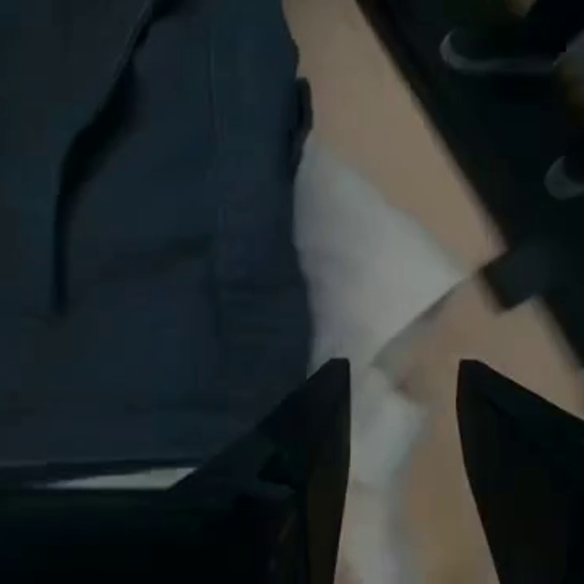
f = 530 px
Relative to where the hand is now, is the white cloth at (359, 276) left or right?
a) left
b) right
a) left
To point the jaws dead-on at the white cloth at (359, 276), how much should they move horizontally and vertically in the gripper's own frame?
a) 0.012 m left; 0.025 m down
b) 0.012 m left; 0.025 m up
a) 0.012 m left; 0.025 m down
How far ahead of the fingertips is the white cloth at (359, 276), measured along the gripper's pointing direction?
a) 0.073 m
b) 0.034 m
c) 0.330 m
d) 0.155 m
d) 0.155 m
